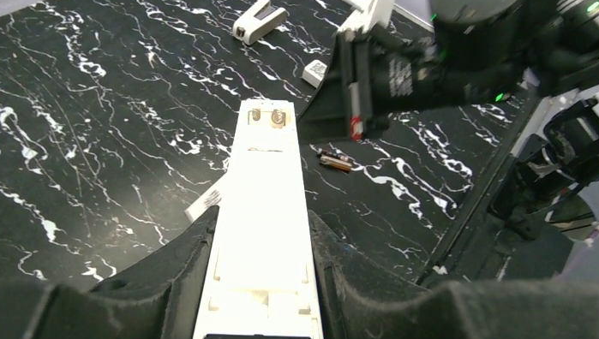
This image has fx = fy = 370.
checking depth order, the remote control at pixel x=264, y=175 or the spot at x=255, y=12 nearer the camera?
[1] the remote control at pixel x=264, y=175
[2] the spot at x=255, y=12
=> [1] the remote control at pixel x=264, y=175
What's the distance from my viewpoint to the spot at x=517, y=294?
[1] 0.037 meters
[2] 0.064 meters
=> [1] 0.037 meters
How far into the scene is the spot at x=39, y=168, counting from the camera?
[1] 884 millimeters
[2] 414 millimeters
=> [2] 414 millimeters
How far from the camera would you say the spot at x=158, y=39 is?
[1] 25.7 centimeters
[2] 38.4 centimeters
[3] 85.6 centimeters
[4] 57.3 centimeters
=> [4] 57.3 centimeters
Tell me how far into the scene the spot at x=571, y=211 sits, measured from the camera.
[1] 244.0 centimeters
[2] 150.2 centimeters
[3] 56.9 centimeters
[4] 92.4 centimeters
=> [3] 56.9 centimeters
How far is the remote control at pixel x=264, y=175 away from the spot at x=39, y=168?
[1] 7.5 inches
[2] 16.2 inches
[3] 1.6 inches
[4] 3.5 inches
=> [2] 16.2 inches
